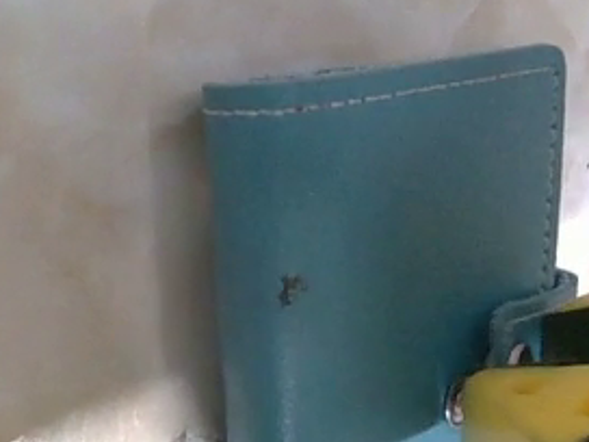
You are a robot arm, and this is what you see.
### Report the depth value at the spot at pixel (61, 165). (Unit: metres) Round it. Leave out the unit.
0.10

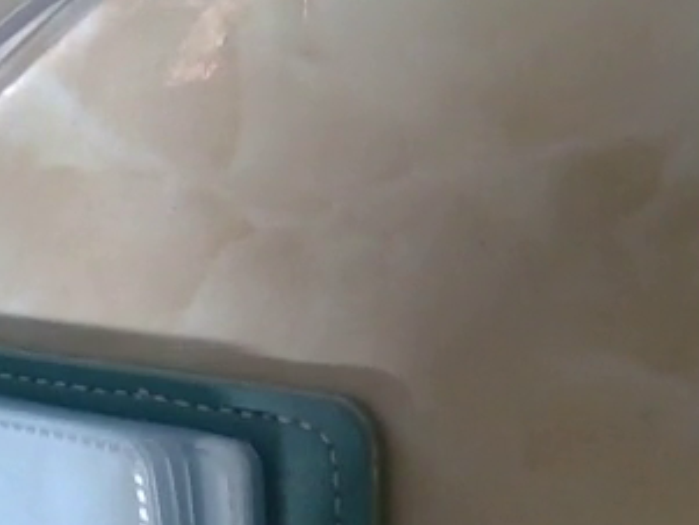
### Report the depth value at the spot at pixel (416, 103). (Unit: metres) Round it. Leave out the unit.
0.09

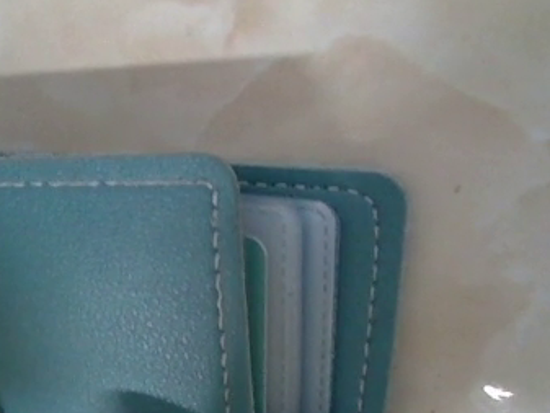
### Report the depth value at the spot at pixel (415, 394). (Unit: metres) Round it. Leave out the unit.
0.10

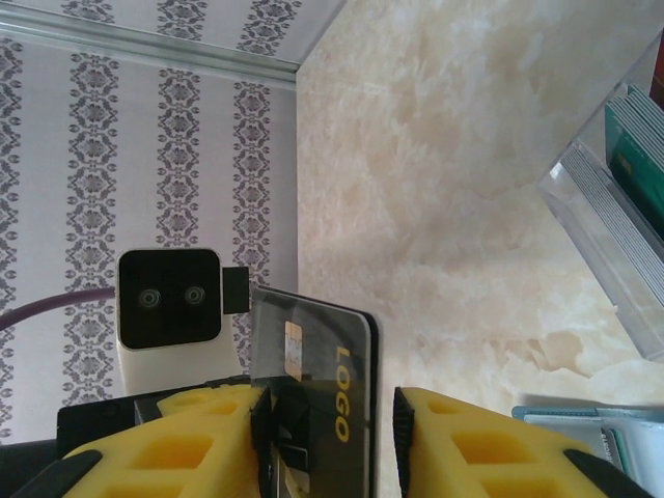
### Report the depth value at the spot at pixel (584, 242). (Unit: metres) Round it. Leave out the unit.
0.24

